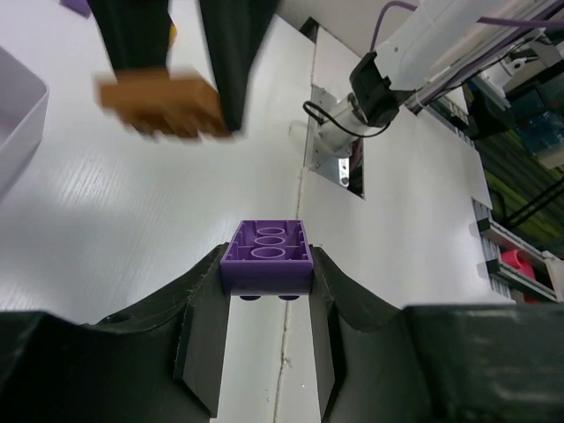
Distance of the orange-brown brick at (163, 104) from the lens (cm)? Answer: 10.2cm.
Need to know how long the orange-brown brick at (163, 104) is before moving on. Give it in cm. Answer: 3.7cm.
